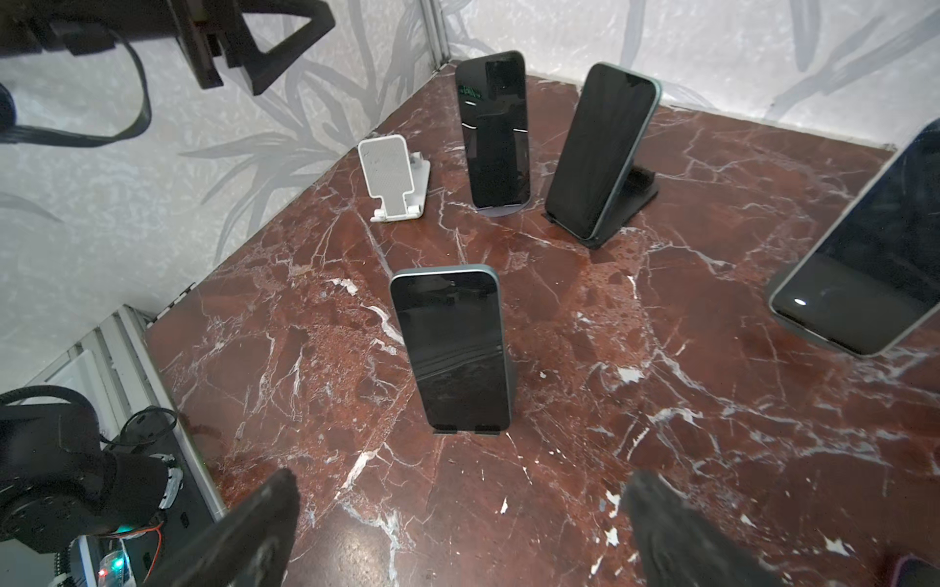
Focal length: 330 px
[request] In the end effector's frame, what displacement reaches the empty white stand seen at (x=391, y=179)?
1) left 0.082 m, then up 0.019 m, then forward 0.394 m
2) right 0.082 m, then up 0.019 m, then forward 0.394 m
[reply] 1
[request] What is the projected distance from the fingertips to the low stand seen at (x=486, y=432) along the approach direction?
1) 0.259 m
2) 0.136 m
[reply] 2
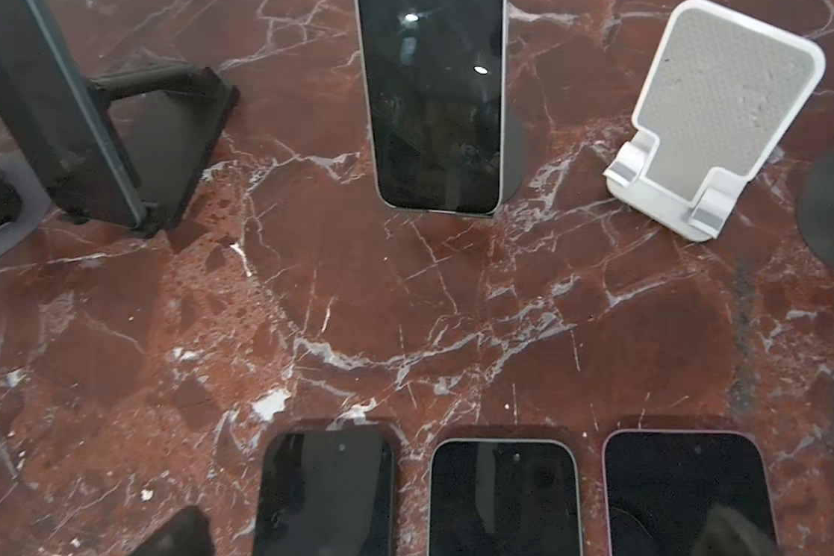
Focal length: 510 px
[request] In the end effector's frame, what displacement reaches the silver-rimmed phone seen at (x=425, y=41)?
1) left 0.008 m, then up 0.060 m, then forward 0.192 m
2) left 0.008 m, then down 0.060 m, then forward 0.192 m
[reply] 1
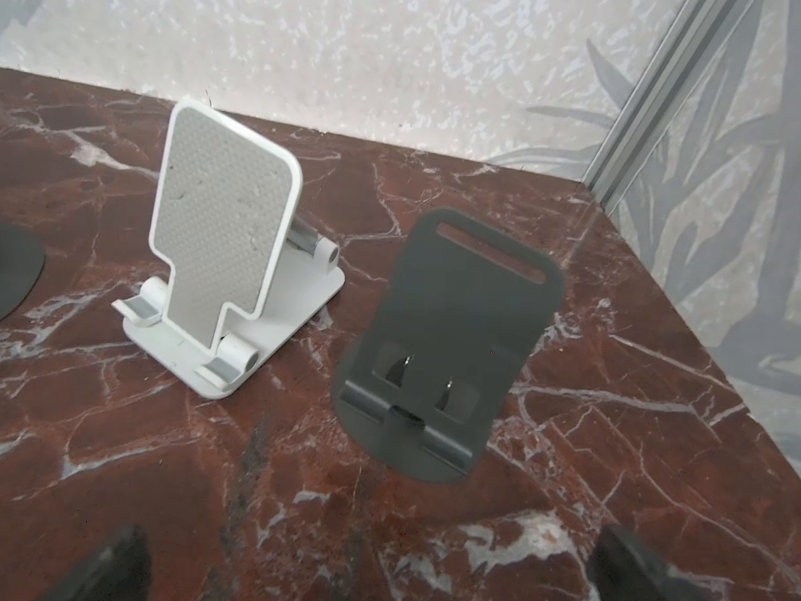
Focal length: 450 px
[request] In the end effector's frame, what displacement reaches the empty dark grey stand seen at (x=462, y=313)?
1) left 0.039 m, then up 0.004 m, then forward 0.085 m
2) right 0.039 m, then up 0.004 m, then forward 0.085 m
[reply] 2
